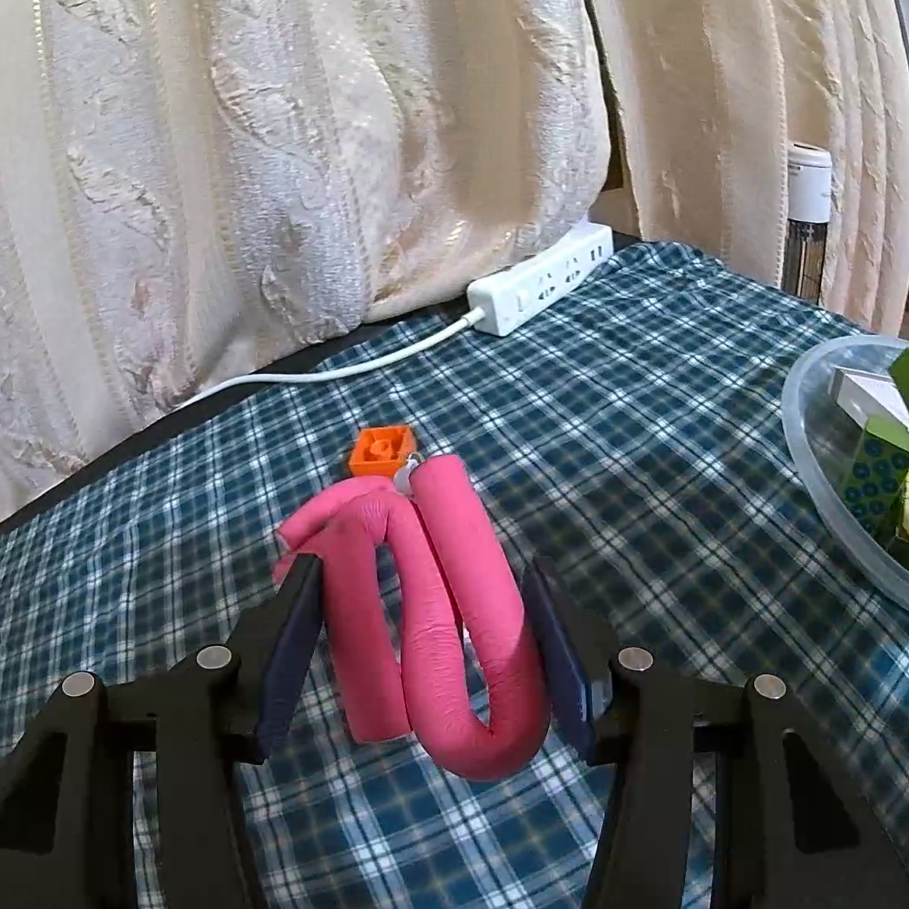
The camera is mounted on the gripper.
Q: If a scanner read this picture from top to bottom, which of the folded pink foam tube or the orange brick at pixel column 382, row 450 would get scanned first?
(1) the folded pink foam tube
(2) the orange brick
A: 2
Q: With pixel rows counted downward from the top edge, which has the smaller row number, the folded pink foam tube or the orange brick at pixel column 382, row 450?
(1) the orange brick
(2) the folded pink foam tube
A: 1
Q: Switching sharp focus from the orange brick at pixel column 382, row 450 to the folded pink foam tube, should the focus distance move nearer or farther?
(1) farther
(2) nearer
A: 2
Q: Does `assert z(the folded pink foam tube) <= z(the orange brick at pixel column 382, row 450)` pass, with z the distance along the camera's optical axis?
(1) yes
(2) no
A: 1
